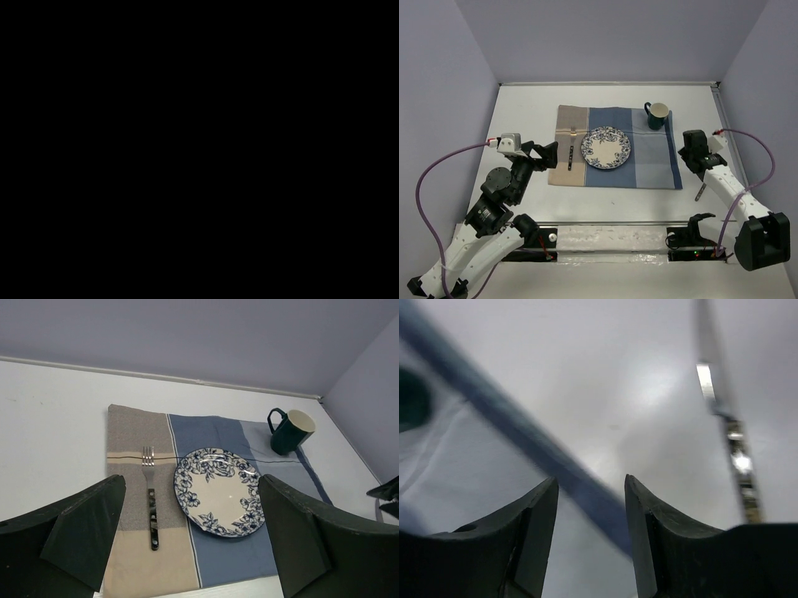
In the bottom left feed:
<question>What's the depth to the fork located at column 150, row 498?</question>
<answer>18.3 inches.</answer>
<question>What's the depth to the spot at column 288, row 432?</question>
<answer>24.3 inches.</answer>
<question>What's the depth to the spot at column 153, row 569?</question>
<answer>15.5 inches.</answer>
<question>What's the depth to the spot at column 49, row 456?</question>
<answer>18.2 inches.</answer>
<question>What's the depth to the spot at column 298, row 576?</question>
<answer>3.7 inches.</answer>
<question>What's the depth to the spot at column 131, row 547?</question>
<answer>15.9 inches.</answer>
